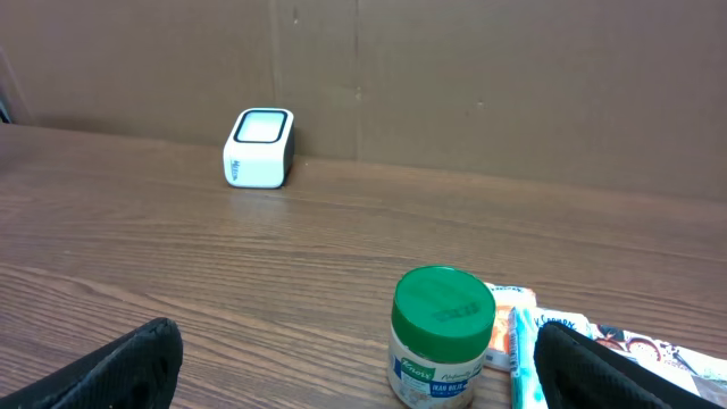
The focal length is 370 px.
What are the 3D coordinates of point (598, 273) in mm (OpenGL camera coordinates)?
(252, -75, -388)

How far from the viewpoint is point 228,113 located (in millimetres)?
680

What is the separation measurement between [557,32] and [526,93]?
84 mm

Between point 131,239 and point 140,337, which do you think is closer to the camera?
point 140,337

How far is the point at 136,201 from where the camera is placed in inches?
20.18

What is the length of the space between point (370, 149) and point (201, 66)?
0.337 meters

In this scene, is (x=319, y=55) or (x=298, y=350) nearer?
(x=298, y=350)

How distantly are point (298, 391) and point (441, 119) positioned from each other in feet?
1.458

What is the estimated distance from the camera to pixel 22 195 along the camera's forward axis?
1.727 feet

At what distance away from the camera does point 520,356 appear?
25.5 cm

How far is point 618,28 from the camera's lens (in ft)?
1.522

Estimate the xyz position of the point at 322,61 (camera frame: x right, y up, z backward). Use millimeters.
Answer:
(-61, 226, -590)

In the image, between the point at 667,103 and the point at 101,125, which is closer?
the point at 667,103

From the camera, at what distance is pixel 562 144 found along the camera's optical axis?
545 mm

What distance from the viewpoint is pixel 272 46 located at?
60.0cm

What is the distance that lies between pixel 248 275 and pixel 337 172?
0.890ft

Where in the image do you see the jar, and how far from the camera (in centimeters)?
(442,334), 21.4 centimeters

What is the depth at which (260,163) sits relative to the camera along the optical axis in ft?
1.737
